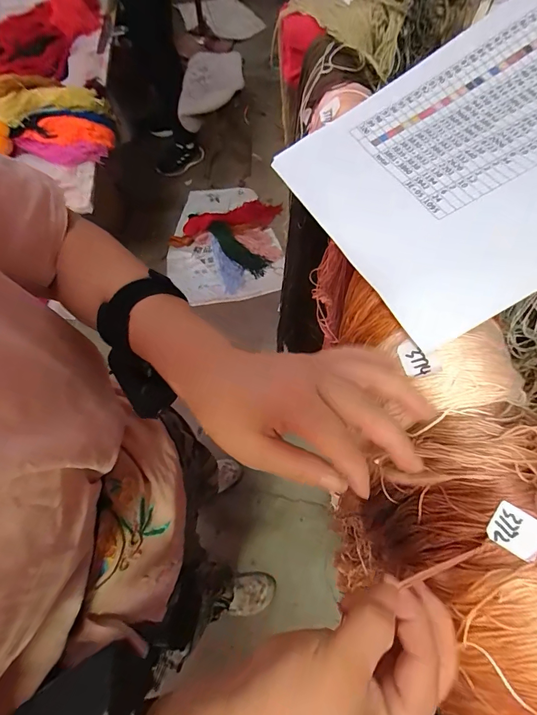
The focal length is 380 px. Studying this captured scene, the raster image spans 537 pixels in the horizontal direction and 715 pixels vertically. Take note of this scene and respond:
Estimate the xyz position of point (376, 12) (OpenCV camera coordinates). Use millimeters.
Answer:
(100, -321, 350)

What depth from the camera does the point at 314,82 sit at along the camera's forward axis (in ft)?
1.181

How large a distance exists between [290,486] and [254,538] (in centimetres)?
18.1

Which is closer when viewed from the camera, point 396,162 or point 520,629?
point 520,629

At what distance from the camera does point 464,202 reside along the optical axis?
0.261 metres

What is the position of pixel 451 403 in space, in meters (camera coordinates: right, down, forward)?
(0.109, 0.027, 0.223)

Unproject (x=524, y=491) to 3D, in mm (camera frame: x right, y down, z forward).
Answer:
(137, 72, 202)

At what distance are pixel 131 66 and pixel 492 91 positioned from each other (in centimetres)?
182.7

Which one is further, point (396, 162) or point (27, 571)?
point (396, 162)

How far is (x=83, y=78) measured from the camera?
1177mm

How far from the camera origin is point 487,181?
0.859ft

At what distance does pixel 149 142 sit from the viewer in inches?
73.29

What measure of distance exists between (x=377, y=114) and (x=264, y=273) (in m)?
1.279

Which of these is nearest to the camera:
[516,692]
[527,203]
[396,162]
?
[516,692]

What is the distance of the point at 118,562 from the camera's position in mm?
314

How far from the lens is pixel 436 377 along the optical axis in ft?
0.746

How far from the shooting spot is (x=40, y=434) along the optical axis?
214 millimetres

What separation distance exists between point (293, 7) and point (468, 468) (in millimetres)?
449

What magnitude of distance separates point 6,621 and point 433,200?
0.355 meters

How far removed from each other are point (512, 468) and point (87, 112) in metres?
1.258

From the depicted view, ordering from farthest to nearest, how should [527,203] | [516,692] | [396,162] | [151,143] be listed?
[151,143] > [396,162] > [527,203] > [516,692]

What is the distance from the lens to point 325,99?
336mm

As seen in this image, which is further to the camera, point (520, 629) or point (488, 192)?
point (488, 192)
